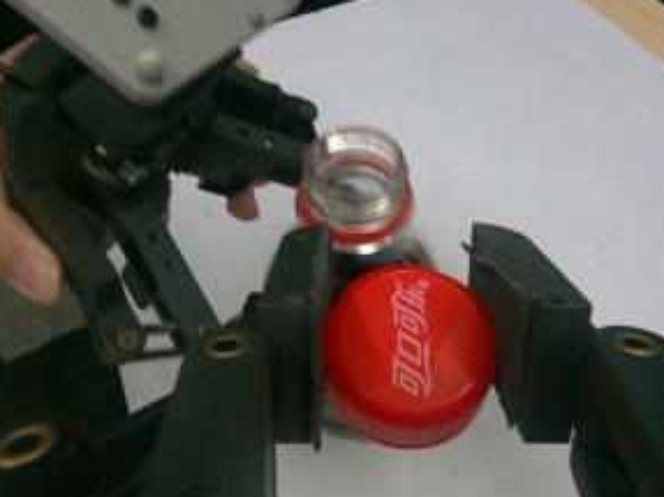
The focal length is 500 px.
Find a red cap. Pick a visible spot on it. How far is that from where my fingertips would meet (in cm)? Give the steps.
Where the fingertips would meet: at (395, 264), depth ≈ 11.2 cm
Red cap: at (410, 359), depth ≈ 8.2 cm
Ahead = object depth − fingertip depth = 8.2 − 11.2 = -3.0 cm
Right of the fingertips ≈ 0.0 cm
Down from the fingertips ≈ 1.4 cm
Distance = √(ahead² + right² + down²) = √((-3.0)² + 0.0² + 1.4²) = 3.3 cm
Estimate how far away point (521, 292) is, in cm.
7.8
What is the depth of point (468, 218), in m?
0.35
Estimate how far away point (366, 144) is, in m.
0.14
